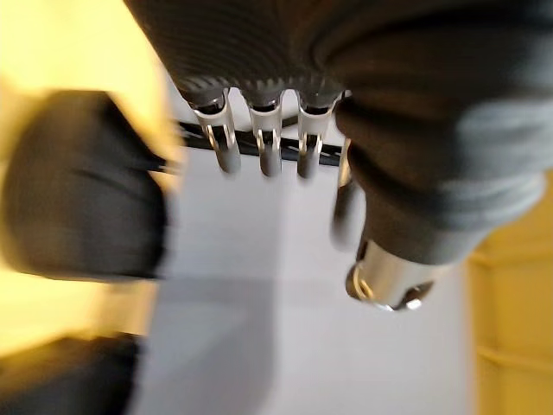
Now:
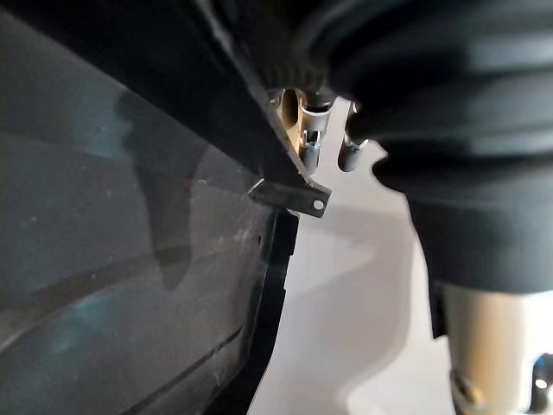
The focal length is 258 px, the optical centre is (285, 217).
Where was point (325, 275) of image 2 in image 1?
[209, 345]
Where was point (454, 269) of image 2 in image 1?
on the gripper
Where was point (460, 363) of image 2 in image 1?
on the gripper
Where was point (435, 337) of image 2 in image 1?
on the gripper
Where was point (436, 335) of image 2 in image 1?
on the gripper
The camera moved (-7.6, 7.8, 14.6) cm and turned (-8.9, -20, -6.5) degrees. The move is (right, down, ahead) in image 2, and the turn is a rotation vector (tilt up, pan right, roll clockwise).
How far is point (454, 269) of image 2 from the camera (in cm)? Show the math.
Match in image 1: it moves with the camera, so can't triangulate
Estimated depth ≈ 5.8 cm
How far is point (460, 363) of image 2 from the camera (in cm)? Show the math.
Match in image 1: it moves with the camera, so can't triangulate
Estimated depth ≈ 6.5 cm
